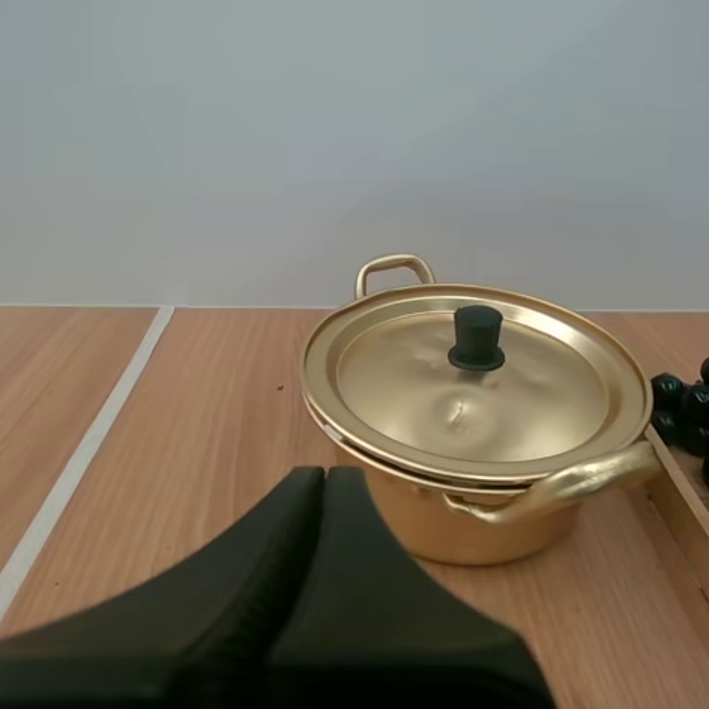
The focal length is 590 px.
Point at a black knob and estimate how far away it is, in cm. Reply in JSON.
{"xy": [475, 352], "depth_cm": 28.1}
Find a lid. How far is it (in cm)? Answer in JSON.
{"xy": [502, 392], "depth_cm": 26.9}
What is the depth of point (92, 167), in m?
0.427
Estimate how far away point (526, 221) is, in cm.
46.6
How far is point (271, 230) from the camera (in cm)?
46.1
